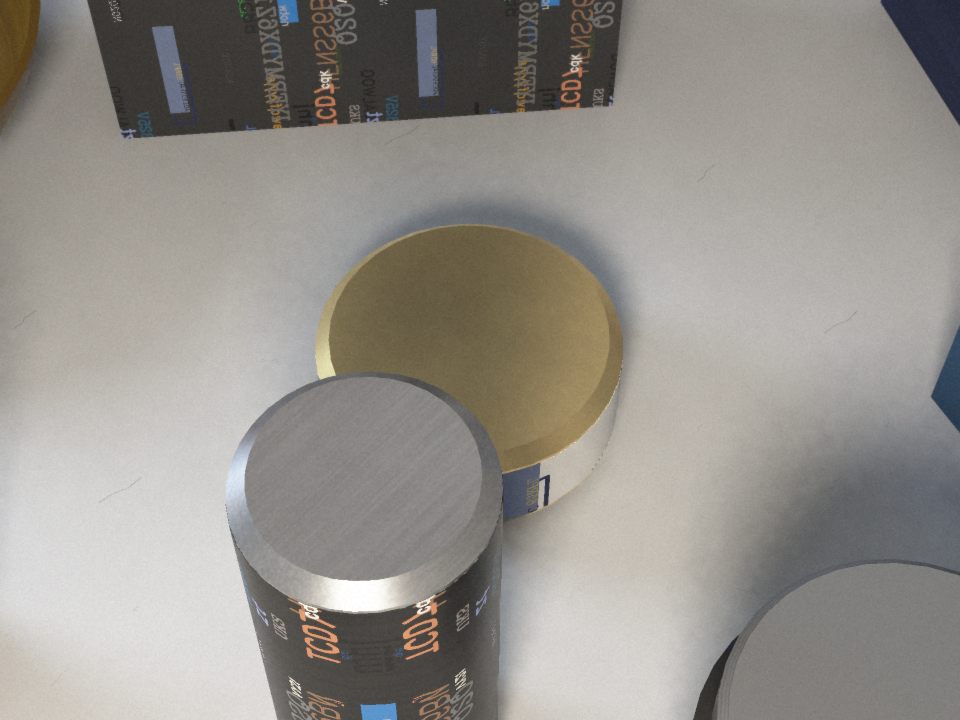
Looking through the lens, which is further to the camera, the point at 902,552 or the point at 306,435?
the point at 902,552

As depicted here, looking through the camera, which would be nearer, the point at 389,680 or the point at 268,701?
the point at 389,680

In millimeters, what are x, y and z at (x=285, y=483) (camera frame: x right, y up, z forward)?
(-37, -23, 313)

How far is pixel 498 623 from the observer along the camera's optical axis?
356mm

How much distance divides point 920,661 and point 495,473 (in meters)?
0.09

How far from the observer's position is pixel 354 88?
53.3 cm

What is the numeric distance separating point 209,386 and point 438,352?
7.8 centimetres

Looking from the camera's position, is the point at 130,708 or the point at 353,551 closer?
the point at 353,551

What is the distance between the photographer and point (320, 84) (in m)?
0.53

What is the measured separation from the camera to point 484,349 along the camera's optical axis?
1.483 ft

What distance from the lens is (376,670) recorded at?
0.32m

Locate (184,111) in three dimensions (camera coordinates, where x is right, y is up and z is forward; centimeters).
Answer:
(-9.5, 8.0, 53.4)

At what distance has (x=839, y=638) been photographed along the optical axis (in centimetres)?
32.8

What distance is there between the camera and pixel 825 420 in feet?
1.58

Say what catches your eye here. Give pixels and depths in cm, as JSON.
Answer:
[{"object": "can", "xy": [490, 345], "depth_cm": 45.3}]

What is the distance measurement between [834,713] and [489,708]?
0.09m

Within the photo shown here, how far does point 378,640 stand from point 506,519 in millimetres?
146

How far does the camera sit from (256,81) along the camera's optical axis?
20.72 inches
